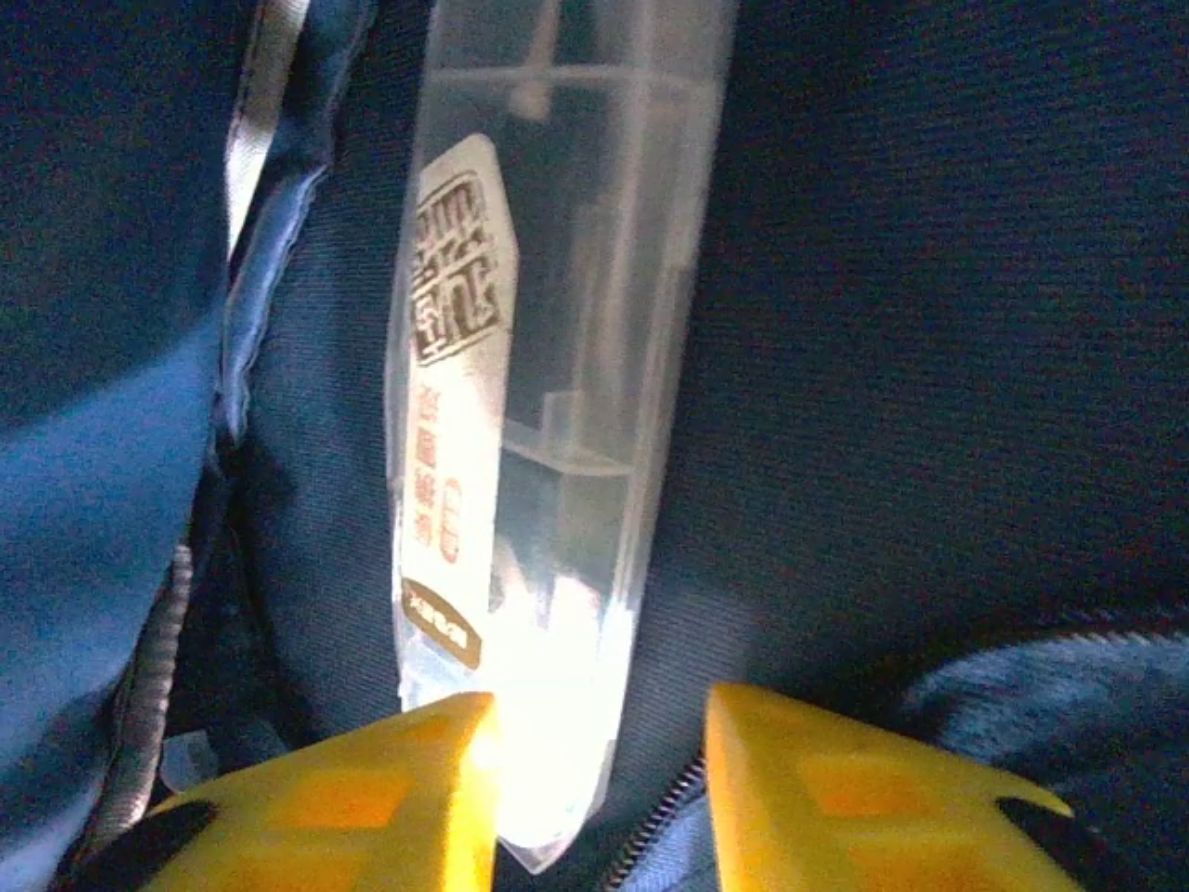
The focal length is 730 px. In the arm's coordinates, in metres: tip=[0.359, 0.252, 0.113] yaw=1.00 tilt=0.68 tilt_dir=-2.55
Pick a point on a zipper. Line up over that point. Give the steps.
Zipper: pixel (688, 785)
Going straight down, the gripper lands at: (656, 681)
Error right in the picture ≈ 0.007 m
Error up in the picture ≈ -0.012 m
Picture right, in the arm's axes = (cos(yaw), sin(yaw)) = (cos(1.00), sin(1.00)) = (0.540, 0.841)
Picture up, in the arm's axes = (-sin(yaw), cos(yaw)) = (-0.841, 0.540)
Move = error right × picture right + error up × picture up = 0.007 × (0.540, 0.841) + (-0.012) × (-0.841, 0.540) = (0.014, -0.001) m
Goal = tip + move = (0.359, 0.252) + (0.014, -0.001) = (0.373, 0.251) m
Distance to move = √(0.014² + (-0.001)²) = 0.014 m
Lined up already (within 0.02 m)? 0.014 < 0.02, so yes
